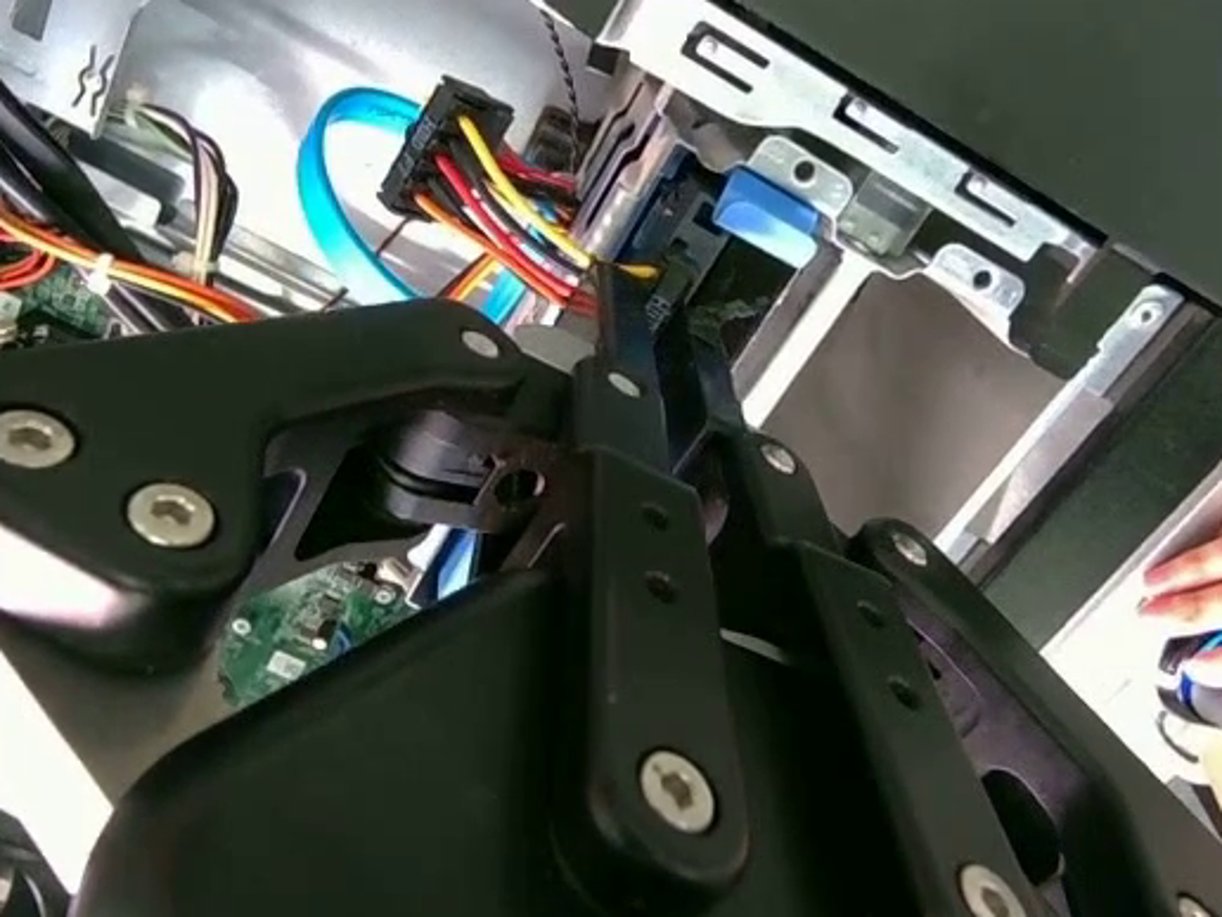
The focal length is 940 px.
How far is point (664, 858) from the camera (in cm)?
5.9
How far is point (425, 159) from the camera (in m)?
0.154
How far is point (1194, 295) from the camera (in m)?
0.142
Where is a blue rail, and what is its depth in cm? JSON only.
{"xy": [773, 209], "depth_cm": 14.9}
